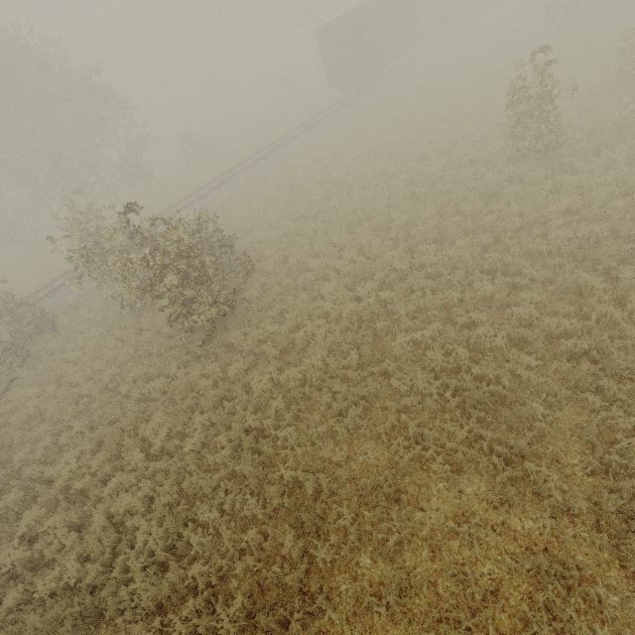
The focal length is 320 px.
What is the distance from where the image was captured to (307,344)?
31.5ft

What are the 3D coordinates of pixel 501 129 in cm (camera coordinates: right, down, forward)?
(850, -868, 1466)

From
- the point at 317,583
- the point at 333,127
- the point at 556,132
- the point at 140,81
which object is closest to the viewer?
the point at 317,583

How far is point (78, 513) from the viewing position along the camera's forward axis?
803cm

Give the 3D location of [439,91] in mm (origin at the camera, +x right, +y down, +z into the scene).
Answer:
(7907, -14685, 20656)

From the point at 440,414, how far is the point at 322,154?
62.5ft

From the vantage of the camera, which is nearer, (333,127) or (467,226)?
(467,226)

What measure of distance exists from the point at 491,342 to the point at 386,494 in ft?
13.6

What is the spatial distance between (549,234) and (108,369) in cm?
1482

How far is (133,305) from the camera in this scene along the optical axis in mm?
13641

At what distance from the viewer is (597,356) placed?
22.0 ft

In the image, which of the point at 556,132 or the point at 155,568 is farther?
the point at 556,132

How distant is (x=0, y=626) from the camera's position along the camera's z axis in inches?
267

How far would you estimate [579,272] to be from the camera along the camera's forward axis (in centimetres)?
758

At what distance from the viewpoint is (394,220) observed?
12.6 metres

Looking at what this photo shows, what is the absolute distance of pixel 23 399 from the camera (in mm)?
12305

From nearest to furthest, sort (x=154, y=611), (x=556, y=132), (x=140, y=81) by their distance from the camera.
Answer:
(x=154, y=611), (x=556, y=132), (x=140, y=81)

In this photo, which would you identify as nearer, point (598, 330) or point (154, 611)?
point (154, 611)

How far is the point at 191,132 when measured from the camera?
1100 inches

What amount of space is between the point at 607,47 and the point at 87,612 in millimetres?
30081

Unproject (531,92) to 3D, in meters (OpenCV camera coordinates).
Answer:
(6.83, -7.18, 10.14)

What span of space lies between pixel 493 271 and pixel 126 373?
12.6 m

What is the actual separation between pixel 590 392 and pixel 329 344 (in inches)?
228
